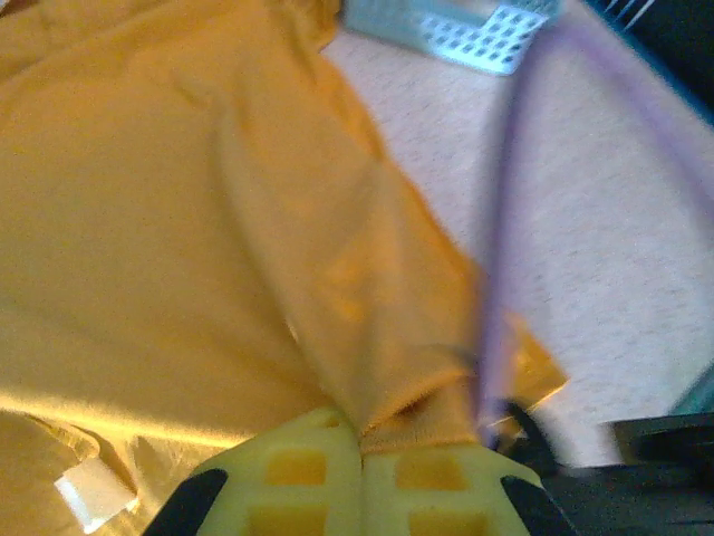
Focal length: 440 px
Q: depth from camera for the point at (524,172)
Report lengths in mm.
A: 434 mm
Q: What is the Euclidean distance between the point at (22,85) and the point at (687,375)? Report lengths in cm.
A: 61.4 cm
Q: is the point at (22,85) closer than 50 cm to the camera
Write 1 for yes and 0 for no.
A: 1
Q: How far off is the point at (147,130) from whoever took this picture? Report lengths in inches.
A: 14.3 in
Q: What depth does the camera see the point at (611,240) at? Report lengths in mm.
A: 422 mm
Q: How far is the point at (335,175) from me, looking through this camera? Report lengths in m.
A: 0.370 m
